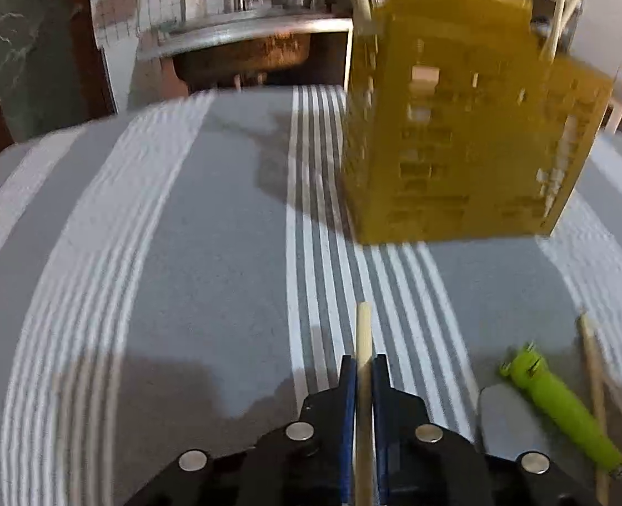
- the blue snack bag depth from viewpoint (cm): no blue snack bag visible
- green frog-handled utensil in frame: Y
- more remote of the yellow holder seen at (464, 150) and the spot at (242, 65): spot at (242, 65)
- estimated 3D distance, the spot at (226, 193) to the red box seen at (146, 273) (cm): can't see any red box
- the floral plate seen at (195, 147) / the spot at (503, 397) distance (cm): not found
